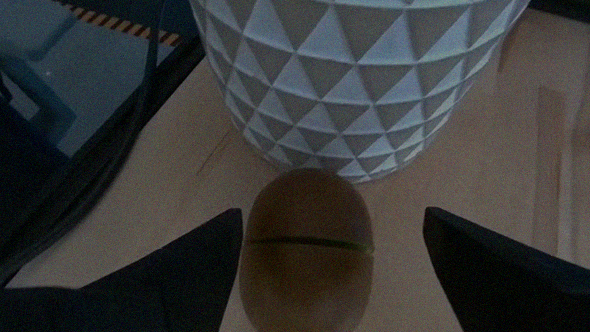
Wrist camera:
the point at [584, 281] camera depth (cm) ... 5.6
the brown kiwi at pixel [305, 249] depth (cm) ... 10.6
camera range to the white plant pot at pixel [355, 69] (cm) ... 9.4
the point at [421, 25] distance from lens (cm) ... 8.1
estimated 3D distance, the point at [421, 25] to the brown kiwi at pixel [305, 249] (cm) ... 7.5
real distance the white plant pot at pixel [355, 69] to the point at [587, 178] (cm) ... 17.0
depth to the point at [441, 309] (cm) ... 14.1
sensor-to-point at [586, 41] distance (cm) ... 22.8
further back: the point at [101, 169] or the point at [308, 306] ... point at [101, 169]
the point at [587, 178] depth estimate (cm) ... 17.2
